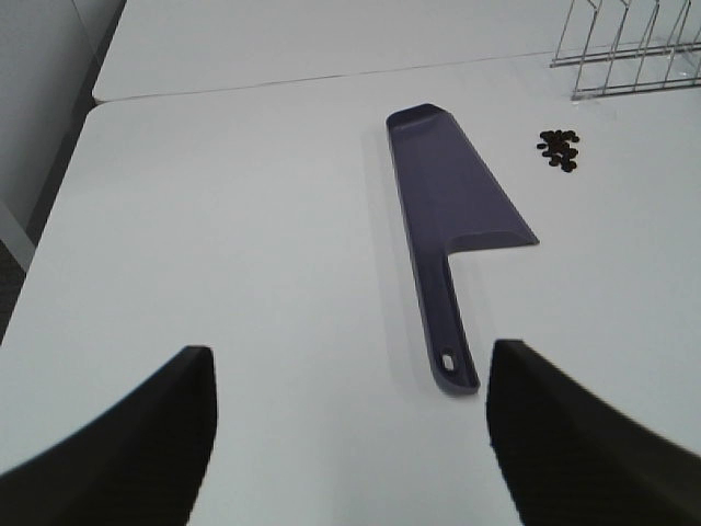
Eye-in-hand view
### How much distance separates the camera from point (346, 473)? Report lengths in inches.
14.0

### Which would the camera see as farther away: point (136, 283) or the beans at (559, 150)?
beans at (559, 150)

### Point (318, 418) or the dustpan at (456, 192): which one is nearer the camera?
point (318, 418)

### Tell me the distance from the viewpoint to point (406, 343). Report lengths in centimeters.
41.9

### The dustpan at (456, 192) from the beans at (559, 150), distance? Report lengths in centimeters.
12.5

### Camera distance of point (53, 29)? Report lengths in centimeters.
71.0

